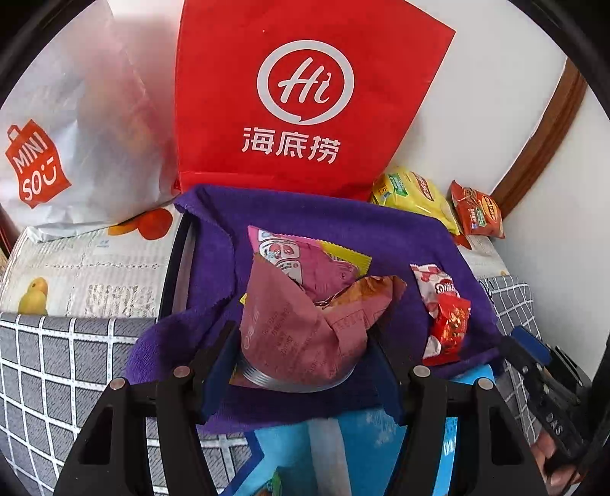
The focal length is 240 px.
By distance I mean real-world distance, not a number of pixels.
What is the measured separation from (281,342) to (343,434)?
0.216ft

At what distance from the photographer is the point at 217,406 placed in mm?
71

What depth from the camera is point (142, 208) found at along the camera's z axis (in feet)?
0.709

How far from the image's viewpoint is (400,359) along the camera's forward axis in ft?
0.258

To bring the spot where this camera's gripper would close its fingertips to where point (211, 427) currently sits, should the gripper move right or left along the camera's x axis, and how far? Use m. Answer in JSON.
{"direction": "left", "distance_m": 0.051}

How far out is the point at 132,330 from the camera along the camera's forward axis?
0.142 m

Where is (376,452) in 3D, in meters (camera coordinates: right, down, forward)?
(0.041, 0.101, 0.091)

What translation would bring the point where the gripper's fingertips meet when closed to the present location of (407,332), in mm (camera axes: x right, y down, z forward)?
(105, 31, 77)

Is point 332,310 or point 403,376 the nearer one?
point 403,376

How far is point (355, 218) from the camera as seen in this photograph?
0.874 feet

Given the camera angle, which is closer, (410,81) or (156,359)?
(156,359)

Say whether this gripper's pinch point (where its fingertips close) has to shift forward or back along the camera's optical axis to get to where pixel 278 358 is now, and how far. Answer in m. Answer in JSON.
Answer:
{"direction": "back", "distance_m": 0.040}

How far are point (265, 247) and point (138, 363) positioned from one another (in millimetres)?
106

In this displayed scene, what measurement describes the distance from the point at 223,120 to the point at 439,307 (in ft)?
0.869

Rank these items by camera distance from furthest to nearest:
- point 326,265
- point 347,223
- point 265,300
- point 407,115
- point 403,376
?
point 347,223 > point 407,115 > point 326,265 > point 265,300 > point 403,376

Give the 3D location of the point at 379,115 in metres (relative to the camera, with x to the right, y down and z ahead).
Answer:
(0.076, -0.144, 0.184)

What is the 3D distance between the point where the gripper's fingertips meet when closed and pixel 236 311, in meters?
0.071

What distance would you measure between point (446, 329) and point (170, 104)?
1.273ft

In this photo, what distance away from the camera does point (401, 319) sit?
215mm

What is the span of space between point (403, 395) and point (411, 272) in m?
0.216

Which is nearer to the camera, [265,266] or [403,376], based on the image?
[403,376]

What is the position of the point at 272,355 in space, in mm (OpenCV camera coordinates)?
(-11, 37, 90)

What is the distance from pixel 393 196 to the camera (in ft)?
0.956

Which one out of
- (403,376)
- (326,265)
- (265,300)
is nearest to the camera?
(403,376)

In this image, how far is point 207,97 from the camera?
151mm

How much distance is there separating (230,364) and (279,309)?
0.033 metres

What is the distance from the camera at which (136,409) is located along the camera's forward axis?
0.180 feet
